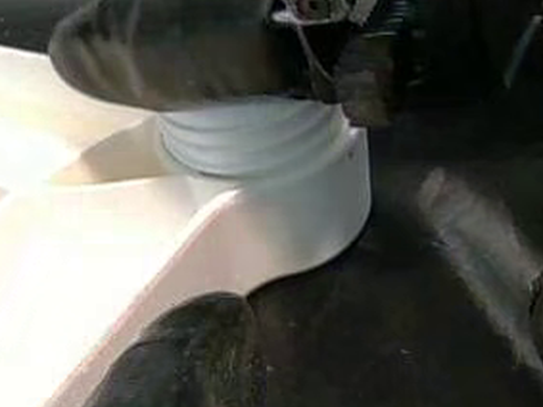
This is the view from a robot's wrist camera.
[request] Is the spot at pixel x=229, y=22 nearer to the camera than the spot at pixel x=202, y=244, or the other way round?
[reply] spot at pixel x=229, y=22
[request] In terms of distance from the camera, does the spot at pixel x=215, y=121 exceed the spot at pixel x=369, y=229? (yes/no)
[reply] no
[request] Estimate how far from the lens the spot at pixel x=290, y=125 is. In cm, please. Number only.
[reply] 15.5
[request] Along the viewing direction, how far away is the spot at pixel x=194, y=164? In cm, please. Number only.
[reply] 16.5
